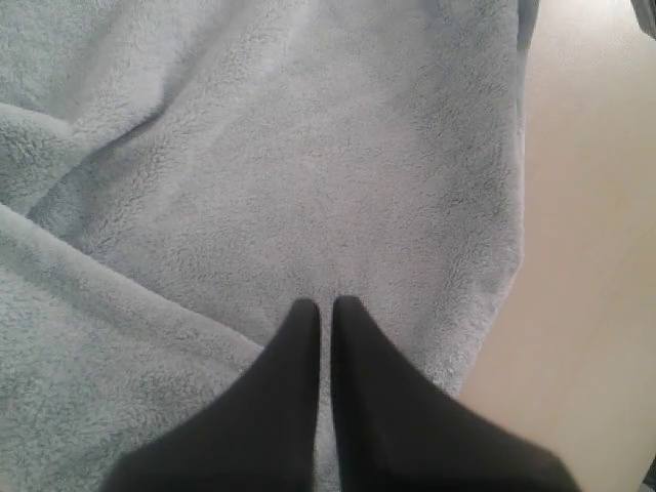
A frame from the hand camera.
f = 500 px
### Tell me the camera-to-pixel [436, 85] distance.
319 mm

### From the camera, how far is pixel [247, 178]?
267 mm

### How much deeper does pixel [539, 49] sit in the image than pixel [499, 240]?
48 mm

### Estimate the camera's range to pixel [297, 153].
280 mm

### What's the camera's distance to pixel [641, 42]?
397 mm

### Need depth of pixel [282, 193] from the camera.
273 mm

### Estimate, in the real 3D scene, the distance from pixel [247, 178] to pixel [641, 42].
337 mm

